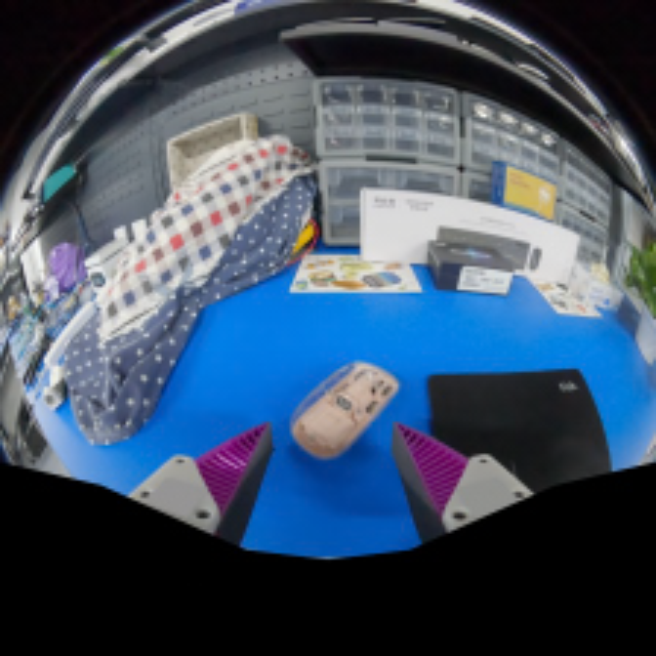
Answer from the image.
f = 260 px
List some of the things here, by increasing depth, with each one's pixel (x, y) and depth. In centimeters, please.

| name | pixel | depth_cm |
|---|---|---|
| blue polka dot cloth | [115, 388] | 20.8 |
| checkered cloth | [185, 238] | 32.2 |
| small black box | [452, 265] | 36.5 |
| clear plastic drawer cabinet | [475, 185] | 39.9 |
| white cardboard box | [399, 226] | 42.9 |
| clear plastic drawer cabinet | [341, 183] | 45.2 |
| sticker sheet | [317, 273] | 45.4 |

